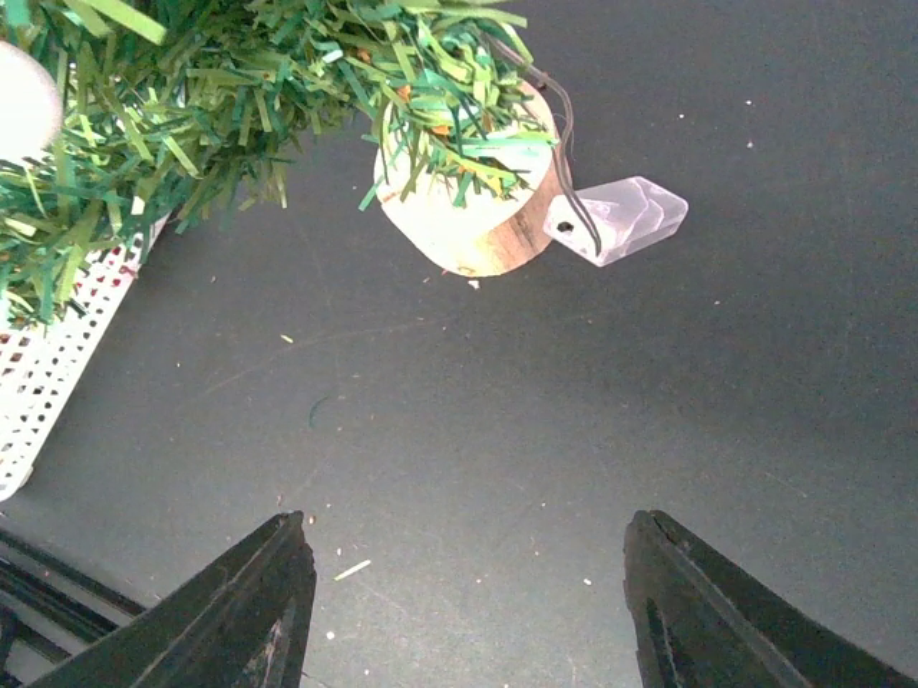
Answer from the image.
Distance from the claw tips to the small white round bauble is estimated at 92 millimetres.
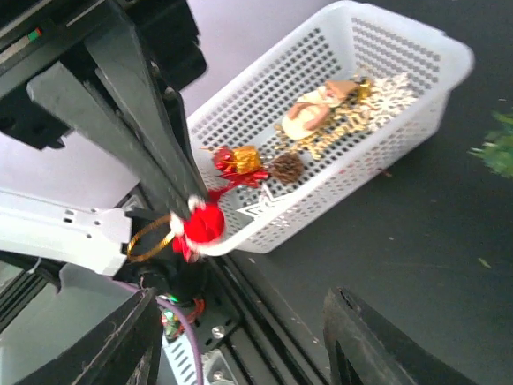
Distance from the claw tips to the white snowflake located at (x=392, y=96) is estimated at 431 millimetres.
